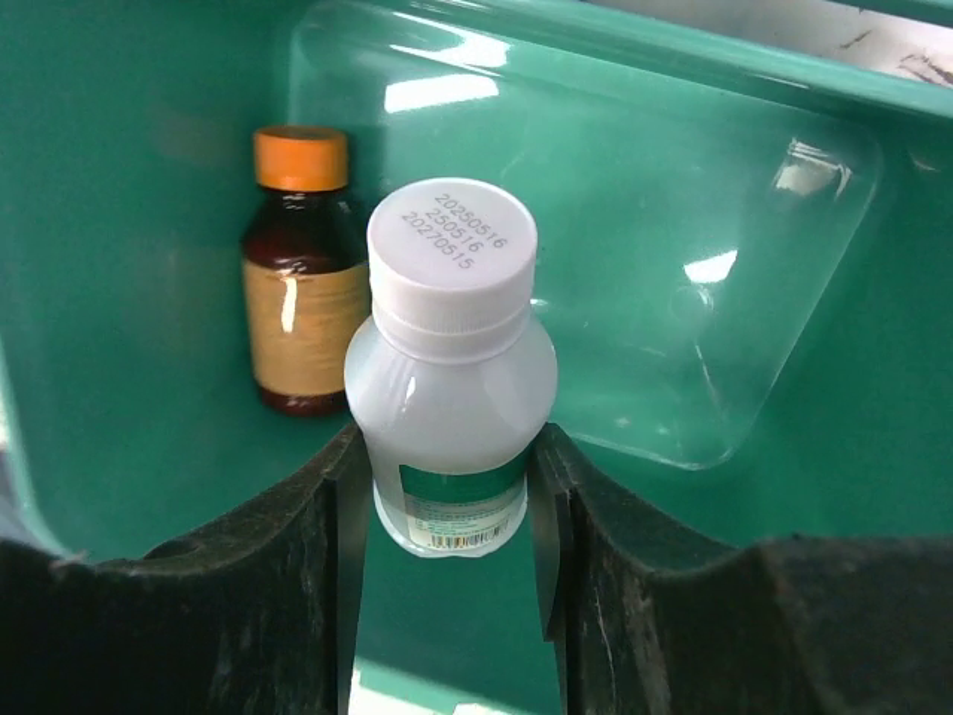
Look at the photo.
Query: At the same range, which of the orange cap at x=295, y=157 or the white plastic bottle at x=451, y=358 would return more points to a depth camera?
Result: the white plastic bottle
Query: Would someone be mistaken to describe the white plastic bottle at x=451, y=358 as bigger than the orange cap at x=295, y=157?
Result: no
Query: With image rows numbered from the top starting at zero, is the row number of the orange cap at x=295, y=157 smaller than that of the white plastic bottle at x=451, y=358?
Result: yes
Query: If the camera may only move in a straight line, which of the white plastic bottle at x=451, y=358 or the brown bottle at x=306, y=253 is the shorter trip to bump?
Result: the white plastic bottle
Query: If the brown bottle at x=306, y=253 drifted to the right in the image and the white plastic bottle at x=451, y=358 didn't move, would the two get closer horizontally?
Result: yes
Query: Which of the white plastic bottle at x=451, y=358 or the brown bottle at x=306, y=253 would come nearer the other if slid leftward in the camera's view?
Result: the white plastic bottle
